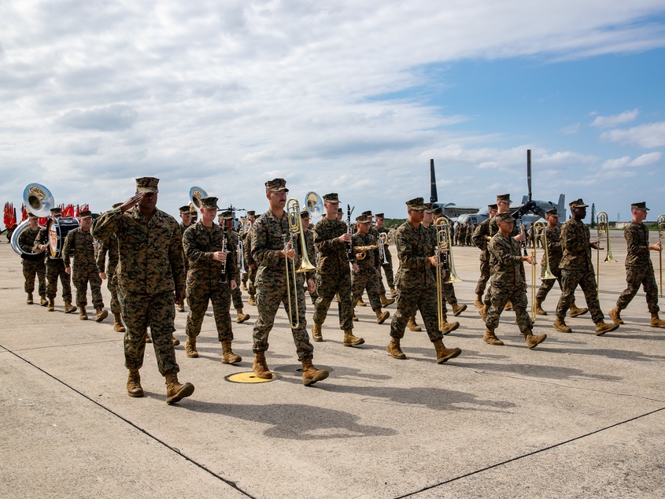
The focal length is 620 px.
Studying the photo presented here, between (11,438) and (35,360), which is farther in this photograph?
(35,360)

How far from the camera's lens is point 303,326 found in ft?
23.2

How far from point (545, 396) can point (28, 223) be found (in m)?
12.5

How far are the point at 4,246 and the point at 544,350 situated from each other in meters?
50.5

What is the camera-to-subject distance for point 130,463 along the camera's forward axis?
461 centimetres

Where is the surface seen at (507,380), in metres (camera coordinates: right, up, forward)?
(1.95, -1.46, 6.86)

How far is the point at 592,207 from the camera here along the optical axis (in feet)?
195

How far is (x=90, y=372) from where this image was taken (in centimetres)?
757

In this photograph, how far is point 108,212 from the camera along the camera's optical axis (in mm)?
5965

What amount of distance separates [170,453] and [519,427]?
2.85 metres

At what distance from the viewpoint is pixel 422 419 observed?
18.1ft

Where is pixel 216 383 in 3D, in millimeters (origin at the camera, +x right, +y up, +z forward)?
(-1305, -1517, 7055)

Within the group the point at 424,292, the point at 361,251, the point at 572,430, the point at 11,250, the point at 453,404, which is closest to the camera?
the point at 572,430

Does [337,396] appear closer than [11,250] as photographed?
Yes

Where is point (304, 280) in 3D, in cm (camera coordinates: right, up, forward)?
(-34, -37, 742)

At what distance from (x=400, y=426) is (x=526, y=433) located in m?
1.05

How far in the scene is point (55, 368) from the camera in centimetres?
775

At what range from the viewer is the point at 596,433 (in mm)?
5003

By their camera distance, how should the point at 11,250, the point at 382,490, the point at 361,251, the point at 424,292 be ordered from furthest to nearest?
1. the point at 11,250
2. the point at 361,251
3. the point at 424,292
4. the point at 382,490

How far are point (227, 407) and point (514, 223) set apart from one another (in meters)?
5.18

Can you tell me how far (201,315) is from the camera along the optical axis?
856 centimetres

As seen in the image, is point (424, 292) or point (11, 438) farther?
point (424, 292)

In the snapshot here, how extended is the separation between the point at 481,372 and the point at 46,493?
4825 millimetres
